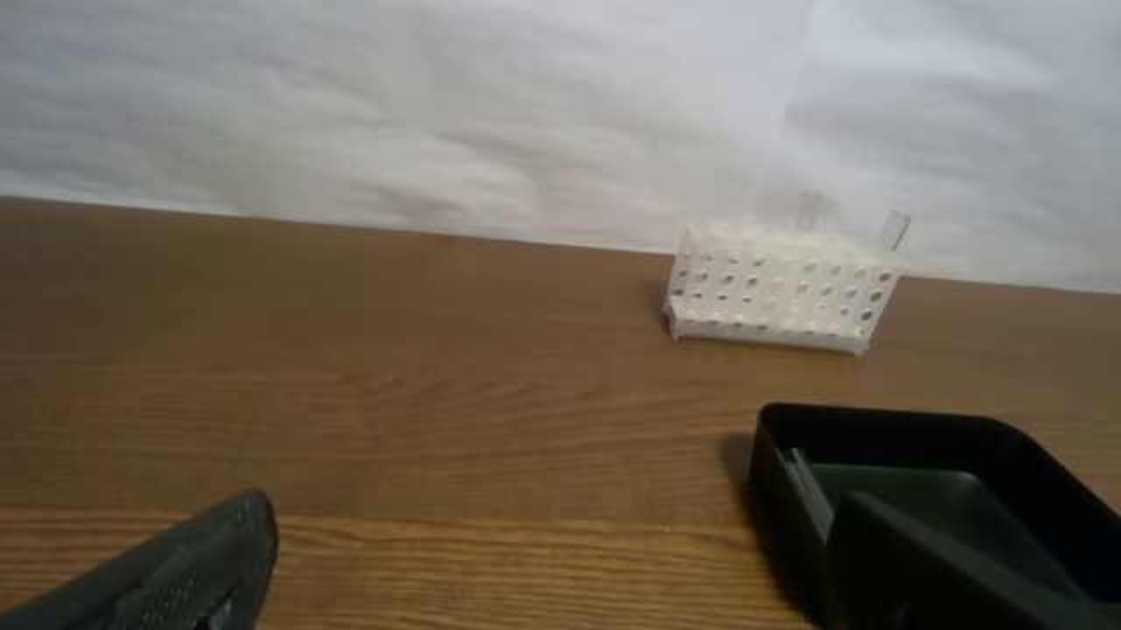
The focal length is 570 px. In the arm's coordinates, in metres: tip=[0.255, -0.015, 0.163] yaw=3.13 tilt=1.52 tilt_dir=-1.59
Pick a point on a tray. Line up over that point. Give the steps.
Tray: at (911, 426)
Going straight down, the gripper lands: below the picture
Error right in the picture ~ 0.245 m
Error up in the picture ~ 0.221 m
Picture right, in the arm's axes = (cos(yaw), sin(yaw)) = (cos(3.13), sin(3.13)) = (-1.000, 0.012)
Picture up, in the arm's axes = (-sin(yaw), cos(yaw)) = (-0.012, -1.000)
Move = error right * picture right + error up * picture up = 0.245 * (-1.000, 0.012) + 0.221 * (-0.012, -1.000) = (-0.248, -0.218) m
Goal = tip + move = (0.255, -0.015) + (-0.248, -0.218) = (0.007, -0.233) m
Length of the move = sqrt((-0.248)**2 + (-0.218)**2) = 0.330 m
Lined up already (within 0.02 m)? 0.330 >= 0.02, so no
